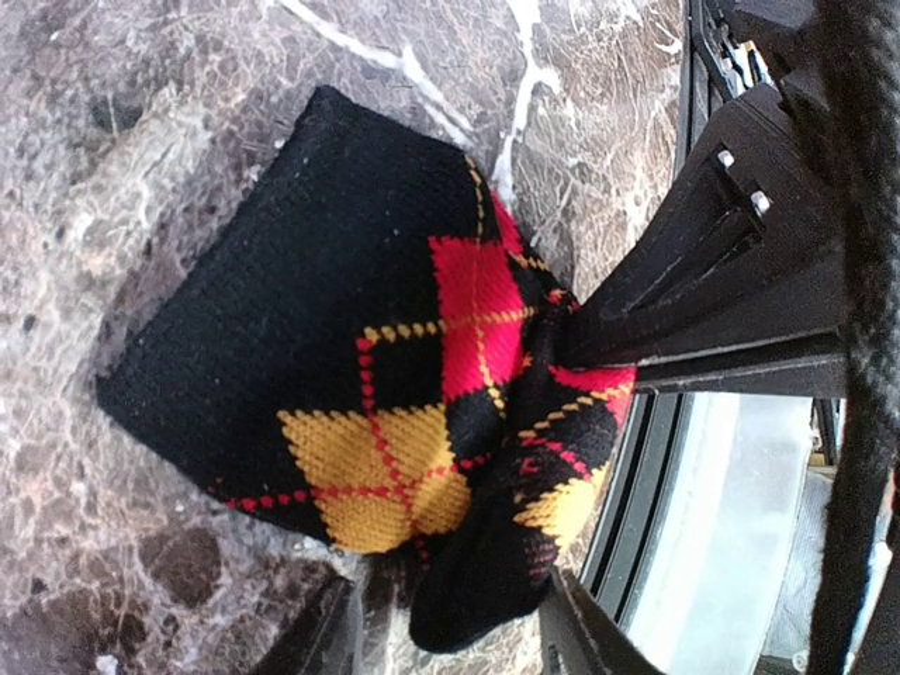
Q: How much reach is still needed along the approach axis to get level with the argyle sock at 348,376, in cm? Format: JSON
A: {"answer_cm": 1.7}
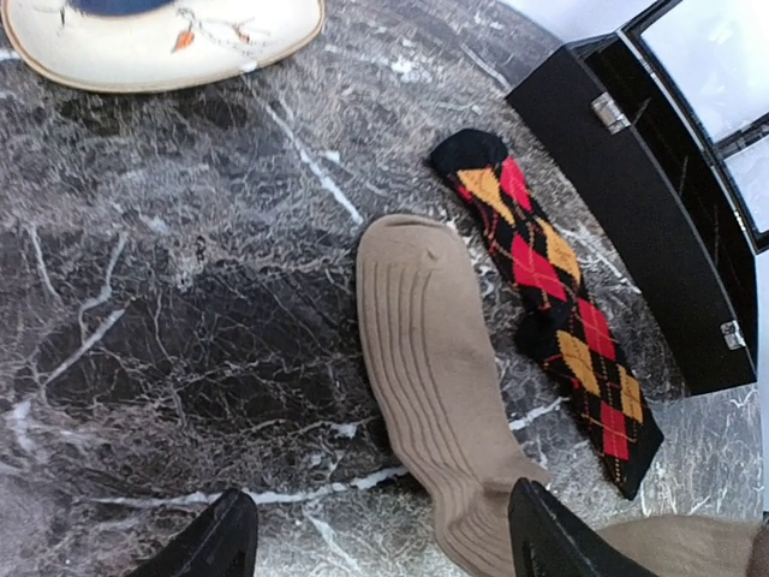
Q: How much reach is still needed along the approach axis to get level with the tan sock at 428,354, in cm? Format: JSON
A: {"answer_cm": 9.7}
